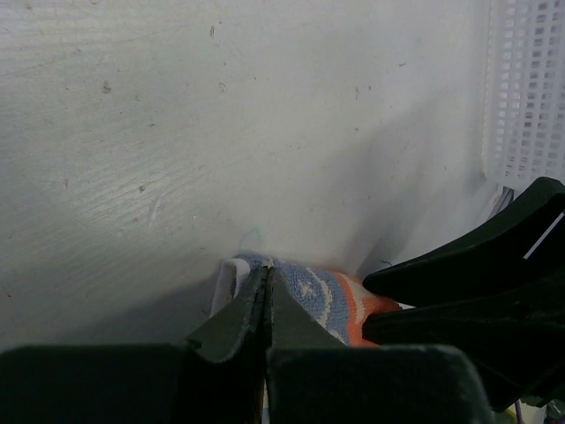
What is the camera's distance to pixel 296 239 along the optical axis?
0.176m

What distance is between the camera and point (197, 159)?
12.4 centimetres

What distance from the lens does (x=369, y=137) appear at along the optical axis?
8.51 inches

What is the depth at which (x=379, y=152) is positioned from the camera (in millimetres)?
229

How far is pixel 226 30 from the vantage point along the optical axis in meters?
0.125

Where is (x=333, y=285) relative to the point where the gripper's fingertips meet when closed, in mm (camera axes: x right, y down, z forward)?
(31, 12, 28)

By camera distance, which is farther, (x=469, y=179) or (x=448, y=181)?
(x=469, y=179)

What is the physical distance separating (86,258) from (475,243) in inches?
7.58

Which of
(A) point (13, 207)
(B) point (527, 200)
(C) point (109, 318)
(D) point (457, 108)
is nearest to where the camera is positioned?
(A) point (13, 207)

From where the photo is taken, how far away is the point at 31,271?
0.091 meters

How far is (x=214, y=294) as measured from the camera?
0.463 feet

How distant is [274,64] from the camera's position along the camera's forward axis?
0.476 ft

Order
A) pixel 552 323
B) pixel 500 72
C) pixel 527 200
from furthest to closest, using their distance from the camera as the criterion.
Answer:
pixel 500 72 > pixel 527 200 > pixel 552 323

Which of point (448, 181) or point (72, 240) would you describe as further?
point (448, 181)

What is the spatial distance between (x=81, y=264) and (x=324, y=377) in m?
0.094

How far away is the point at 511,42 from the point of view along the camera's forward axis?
14.13 inches

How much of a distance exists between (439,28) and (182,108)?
0.247 metres

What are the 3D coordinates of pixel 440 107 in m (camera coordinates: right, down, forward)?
(0.135, -0.095, 0.302)

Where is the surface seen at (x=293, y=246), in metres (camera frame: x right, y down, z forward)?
(0.003, 0.016, 0.176)

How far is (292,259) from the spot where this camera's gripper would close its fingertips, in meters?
0.031

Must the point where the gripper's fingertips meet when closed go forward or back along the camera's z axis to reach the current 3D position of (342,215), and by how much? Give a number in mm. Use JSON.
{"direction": "forward", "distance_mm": 58}

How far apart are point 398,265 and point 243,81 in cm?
14.7

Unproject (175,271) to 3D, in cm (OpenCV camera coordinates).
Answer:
(-4.1, 2.1, 12.5)

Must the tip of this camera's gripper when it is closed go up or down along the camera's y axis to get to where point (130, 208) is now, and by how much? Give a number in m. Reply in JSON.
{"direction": "up", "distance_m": 0.026}

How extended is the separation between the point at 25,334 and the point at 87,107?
6.4 centimetres

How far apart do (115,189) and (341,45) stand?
136 millimetres
